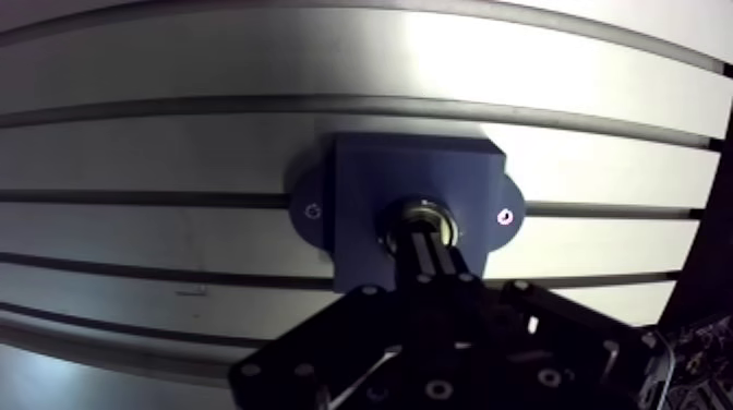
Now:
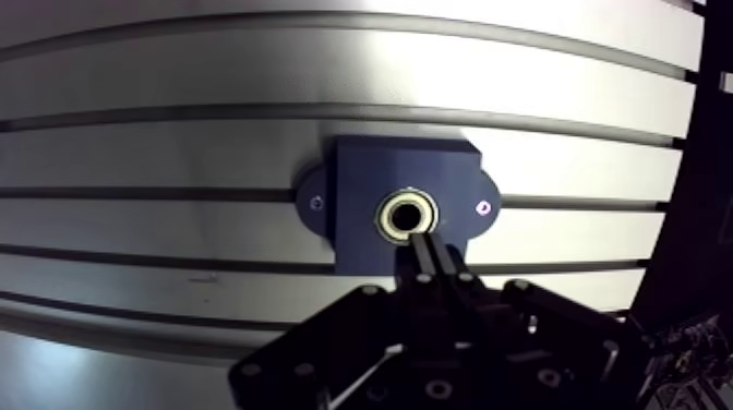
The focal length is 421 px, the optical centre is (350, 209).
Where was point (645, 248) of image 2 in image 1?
[676, 259]
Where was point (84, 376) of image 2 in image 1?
[74, 391]
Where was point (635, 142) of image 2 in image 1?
[670, 142]
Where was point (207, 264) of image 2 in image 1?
[195, 276]
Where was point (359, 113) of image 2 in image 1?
[362, 107]
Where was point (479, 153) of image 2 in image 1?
[502, 153]
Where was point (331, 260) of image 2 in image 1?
[329, 273]
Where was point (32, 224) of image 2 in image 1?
[11, 229]
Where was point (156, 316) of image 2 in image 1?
[143, 330]
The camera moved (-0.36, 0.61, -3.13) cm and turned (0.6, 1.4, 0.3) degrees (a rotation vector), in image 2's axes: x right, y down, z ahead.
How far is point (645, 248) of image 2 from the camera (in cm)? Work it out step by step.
In image 1: (676, 259)
Lens distortion: too large to triangulate
Depth ≈ 26.5 cm
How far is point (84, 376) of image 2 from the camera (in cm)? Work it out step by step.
In image 1: (74, 391)
Lens distortion: too large to triangulate
Depth ≈ 29.4 cm
